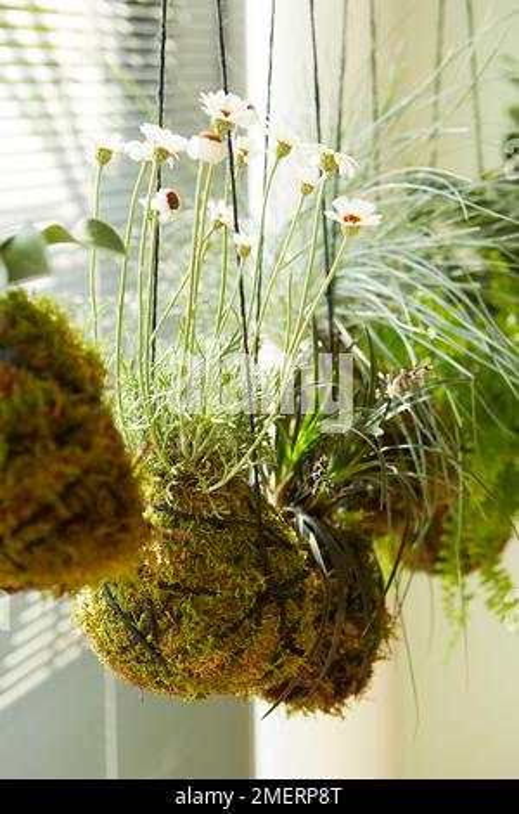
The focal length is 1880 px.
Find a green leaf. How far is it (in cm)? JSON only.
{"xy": [99, 236], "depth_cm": 94.2}
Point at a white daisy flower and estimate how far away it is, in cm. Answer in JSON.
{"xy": [229, 109], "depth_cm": 105.0}
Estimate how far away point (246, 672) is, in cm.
113.0
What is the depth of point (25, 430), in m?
0.914
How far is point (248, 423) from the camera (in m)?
1.145
